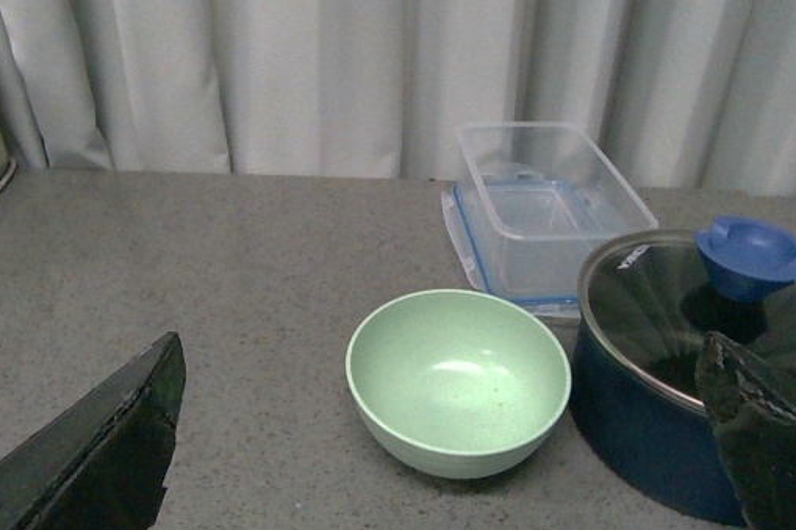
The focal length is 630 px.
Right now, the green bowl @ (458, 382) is 358 mm from the gripper tips.
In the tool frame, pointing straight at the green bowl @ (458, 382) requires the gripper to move down.
